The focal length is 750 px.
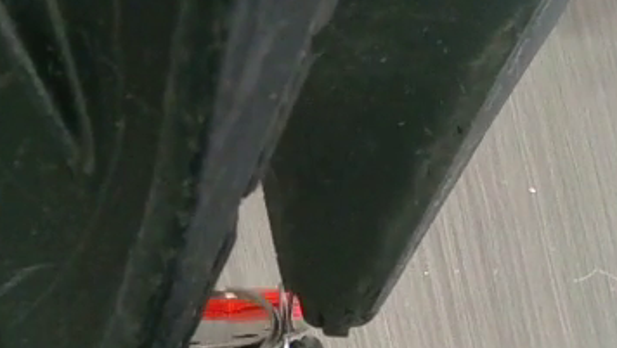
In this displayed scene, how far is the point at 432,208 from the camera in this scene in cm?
10.7

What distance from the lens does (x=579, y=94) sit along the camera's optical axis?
24.88 inches

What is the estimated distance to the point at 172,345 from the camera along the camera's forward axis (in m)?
0.071

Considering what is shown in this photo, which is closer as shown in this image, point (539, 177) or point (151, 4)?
point (151, 4)

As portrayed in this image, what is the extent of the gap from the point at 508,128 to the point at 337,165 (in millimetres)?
499

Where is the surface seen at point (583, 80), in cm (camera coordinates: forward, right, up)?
(63.6, 22.8, 7.6)

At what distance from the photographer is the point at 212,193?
61mm

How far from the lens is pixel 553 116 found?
612 millimetres

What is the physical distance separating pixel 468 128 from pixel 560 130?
0.545 m

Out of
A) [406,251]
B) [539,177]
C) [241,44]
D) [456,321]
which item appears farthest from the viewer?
[539,177]

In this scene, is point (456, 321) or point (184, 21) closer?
point (184, 21)

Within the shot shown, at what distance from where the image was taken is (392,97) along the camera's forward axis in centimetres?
10.5

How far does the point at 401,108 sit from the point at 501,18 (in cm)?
1.8

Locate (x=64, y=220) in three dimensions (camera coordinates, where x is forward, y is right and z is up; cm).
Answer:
(6.8, -2.2, -0.4)

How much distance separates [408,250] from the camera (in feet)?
0.357

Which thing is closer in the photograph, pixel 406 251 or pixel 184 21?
pixel 184 21

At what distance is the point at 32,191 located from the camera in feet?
0.228

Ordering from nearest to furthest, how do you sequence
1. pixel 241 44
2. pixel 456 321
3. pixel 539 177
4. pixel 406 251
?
pixel 241 44, pixel 406 251, pixel 456 321, pixel 539 177

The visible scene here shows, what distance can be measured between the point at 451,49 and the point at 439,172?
16 mm

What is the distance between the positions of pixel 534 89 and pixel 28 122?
581 millimetres

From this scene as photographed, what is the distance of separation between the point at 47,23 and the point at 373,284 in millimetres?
64

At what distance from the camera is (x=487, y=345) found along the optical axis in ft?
1.759

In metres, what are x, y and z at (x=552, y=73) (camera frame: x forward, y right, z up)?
(0.621, 0.197, 0.080)
